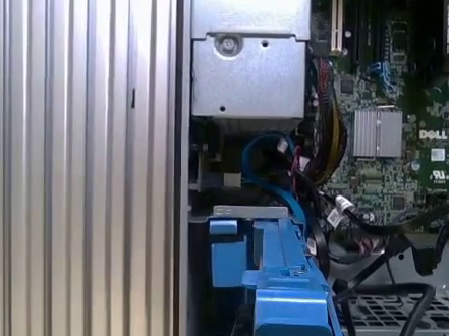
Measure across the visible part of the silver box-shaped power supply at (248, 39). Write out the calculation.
Real span ≈ 6.3 cm
Edge pixels: (192, 38), (306, 41)
Apparent span = √((306 - 192)² + (41 - 38)²) = 114 px
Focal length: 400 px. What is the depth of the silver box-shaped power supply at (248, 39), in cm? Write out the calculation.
Depth = focal length × real span / apparent span = 400 × 6.3 / 114 = 22.1 cm
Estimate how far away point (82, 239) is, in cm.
38.9
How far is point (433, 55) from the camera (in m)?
0.31
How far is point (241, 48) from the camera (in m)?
0.22
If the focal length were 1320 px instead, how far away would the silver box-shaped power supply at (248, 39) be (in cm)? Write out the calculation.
Depth = focal length × real span / apparent span = 1320 × 6.3 / 114 = 72.9 cm
